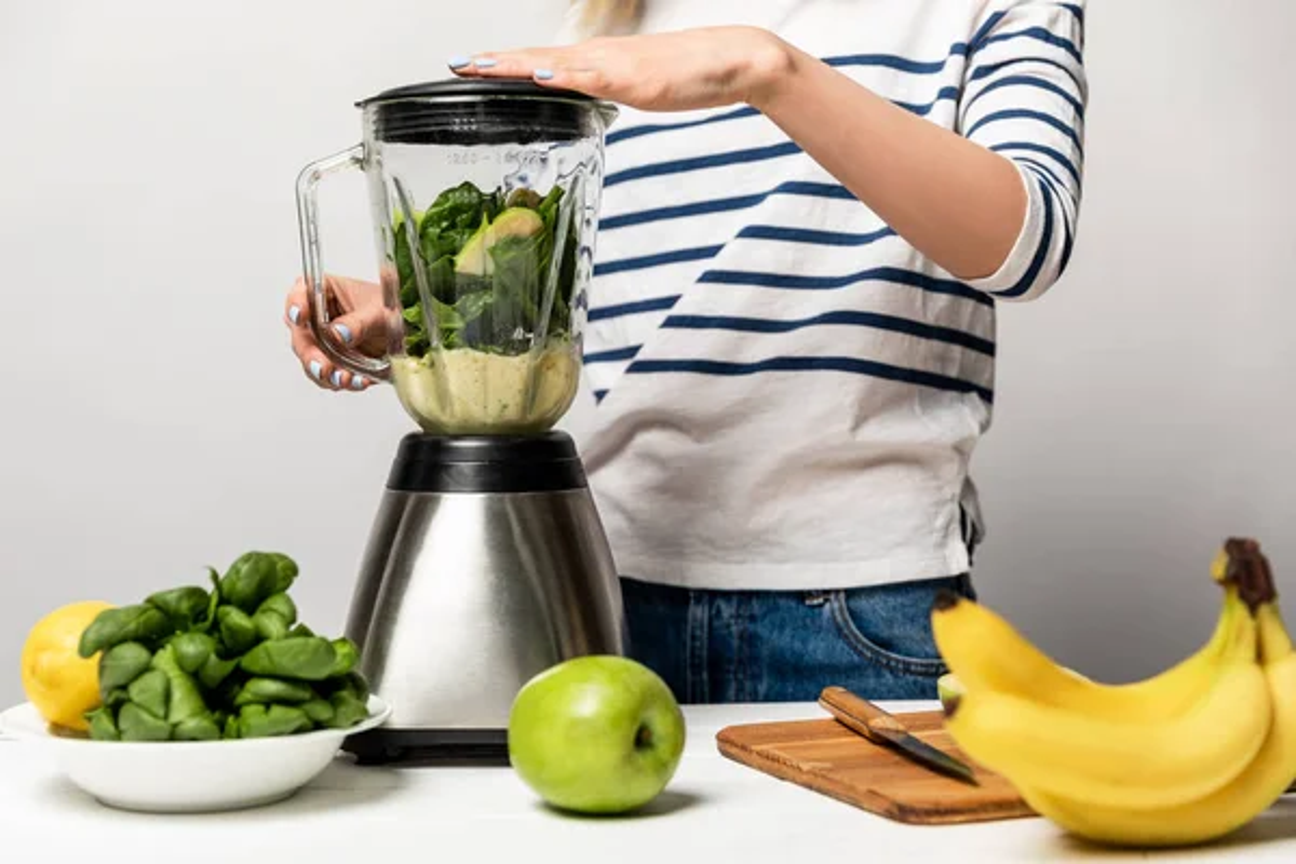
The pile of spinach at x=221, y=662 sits 1.37 m from the camera.
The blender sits 1.55 m from the camera.
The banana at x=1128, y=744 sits 1.26 m from the camera.
